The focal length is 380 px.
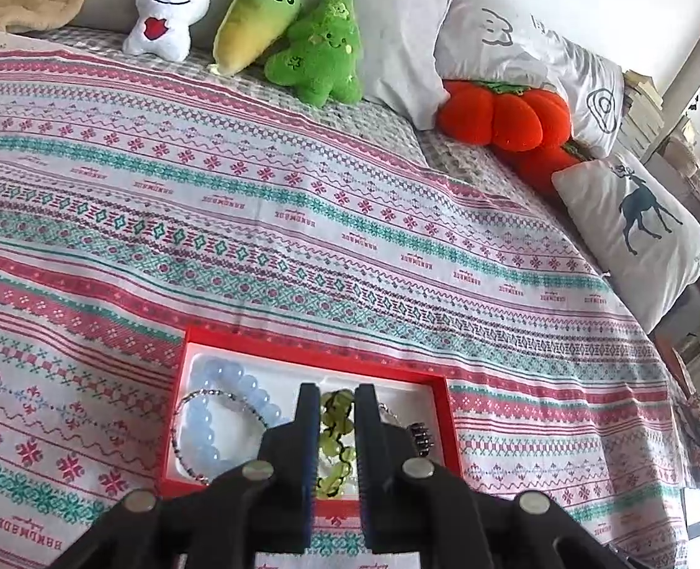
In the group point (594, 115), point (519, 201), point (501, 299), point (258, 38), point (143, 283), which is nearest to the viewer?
point (143, 283)

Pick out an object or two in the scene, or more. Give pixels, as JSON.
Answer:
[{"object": "green bead bracelet", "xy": [336, 438]}]

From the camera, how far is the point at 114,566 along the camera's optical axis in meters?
0.04

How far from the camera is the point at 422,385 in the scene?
0.862 feet

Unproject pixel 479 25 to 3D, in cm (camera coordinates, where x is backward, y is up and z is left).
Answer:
(-71.5, 61.3, -31.0)

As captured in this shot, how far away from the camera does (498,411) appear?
0.33 meters

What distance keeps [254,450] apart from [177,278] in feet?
0.47

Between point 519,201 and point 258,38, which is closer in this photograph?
point 258,38

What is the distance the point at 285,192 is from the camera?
367 mm

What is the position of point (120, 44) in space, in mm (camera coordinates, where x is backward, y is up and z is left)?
(-448, 397, 367)

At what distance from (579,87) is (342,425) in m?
1.11

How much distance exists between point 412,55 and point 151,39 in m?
0.47

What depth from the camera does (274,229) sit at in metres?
0.34

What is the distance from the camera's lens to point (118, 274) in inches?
9.25

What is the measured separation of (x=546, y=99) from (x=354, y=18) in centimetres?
47.4

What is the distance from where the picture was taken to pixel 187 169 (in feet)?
1.11

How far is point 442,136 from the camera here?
0.76m

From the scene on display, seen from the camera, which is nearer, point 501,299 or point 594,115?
point 501,299
